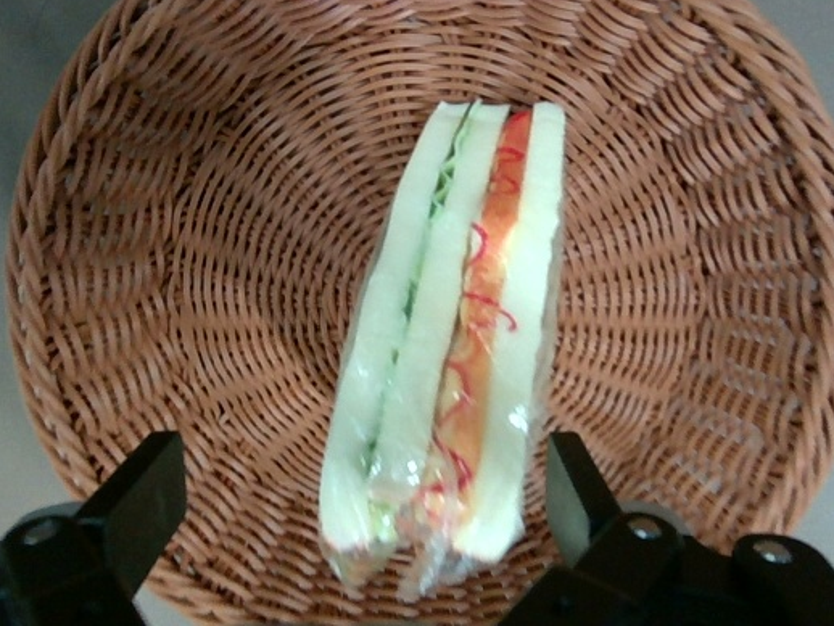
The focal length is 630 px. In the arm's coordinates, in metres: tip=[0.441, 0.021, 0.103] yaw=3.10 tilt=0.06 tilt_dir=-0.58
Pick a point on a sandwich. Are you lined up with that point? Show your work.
Sandwich: pixel (451, 335)
Going straight down, the gripper lands at: (383, 448)
Gap right in the image ≈ 0.018 m
Gap up in the image ≈ 0.028 m
Image right, in the arm's axes = (cos(yaw), sin(yaw)) = (cos(3.10), sin(3.10)) = (-0.999, 0.042)
Image up, in the arm's axes = (-sin(yaw), cos(yaw)) = (-0.042, -0.999)
Move = gap right * image right + gap up * image up = 0.018 * (-0.999, 0.042) + 0.028 * (-0.042, -0.999) = (-0.019, -0.027) m
New position = tip + move = (0.441, 0.021) + (-0.019, -0.027) = (0.422, -0.006) m
Distance to move = sqrt((-0.019)^2 + (-0.027)^2) = 0.033 m
Lined up (within 0.02 m)? 0.033 >= 0.02, so no
